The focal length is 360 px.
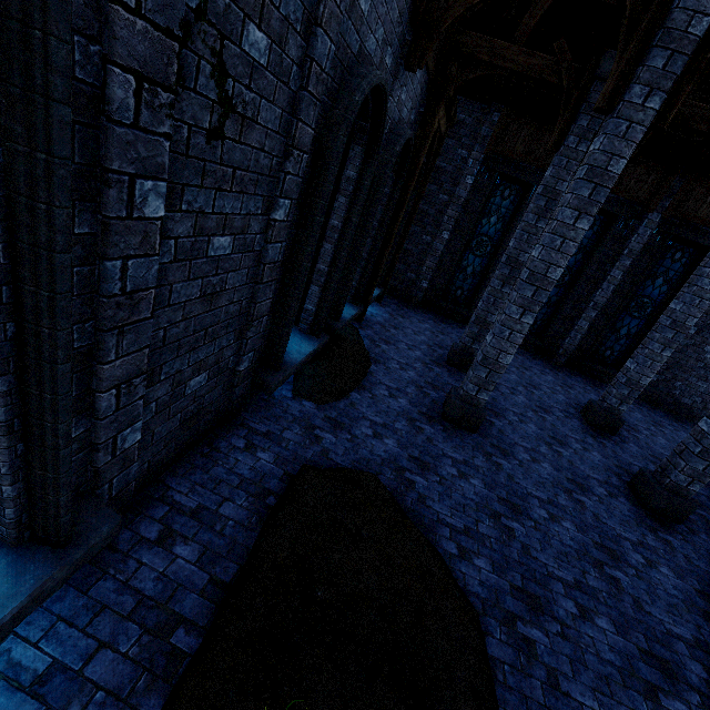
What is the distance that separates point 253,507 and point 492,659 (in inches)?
109

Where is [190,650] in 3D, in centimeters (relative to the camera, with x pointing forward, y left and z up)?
(270, 125, -225)

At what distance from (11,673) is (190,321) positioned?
2652mm

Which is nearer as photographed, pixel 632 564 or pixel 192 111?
pixel 192 111

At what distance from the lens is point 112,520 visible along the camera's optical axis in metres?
2.74

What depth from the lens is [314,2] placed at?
3.01m

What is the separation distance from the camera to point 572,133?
296 inches

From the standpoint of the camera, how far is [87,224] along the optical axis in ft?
6.43

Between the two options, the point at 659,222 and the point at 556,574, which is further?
the point at 659,222

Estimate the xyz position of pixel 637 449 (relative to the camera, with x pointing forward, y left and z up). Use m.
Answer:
(9.07, -7.21, -2.42)

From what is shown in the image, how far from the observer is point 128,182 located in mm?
2010

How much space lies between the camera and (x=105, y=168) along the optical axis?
6.20 ft

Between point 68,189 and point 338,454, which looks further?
point 338,454

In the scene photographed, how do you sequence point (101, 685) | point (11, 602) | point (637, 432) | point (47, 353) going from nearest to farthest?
point (47, 353), point (11, 602), point (101, 685), point (637, 432)

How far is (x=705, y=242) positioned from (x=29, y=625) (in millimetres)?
17100

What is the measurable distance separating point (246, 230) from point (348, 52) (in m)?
2.38

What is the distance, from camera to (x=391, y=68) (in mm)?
5340

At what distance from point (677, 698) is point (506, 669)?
6.56ft

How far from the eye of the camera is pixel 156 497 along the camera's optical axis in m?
3.68

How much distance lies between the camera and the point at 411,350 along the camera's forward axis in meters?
9.92

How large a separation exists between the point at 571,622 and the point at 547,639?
1.66 ft

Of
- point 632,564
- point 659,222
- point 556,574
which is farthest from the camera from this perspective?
point 659,222

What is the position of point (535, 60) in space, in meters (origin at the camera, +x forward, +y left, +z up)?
(7.43, -3.77, 6.17)
